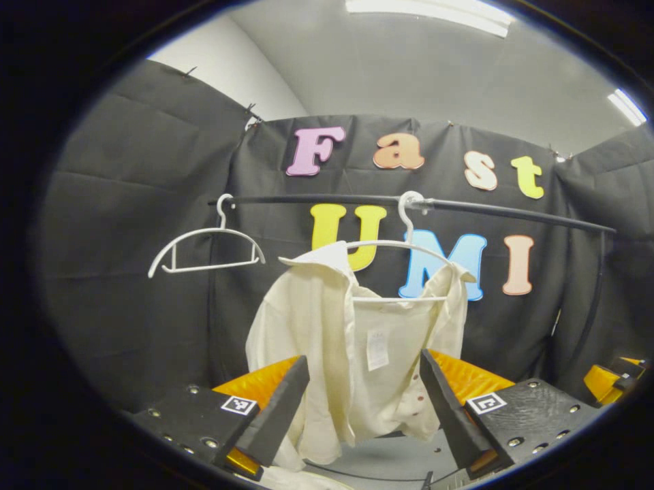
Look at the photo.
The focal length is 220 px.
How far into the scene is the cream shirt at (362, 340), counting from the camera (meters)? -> around 0.38 m
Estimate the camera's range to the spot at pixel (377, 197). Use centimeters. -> around 38 cm
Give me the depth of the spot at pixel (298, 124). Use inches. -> around 44 in
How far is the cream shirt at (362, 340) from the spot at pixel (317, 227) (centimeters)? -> around 69 cm
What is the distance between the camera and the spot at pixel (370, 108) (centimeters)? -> around 210 cm
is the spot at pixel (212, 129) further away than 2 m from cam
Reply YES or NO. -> NO
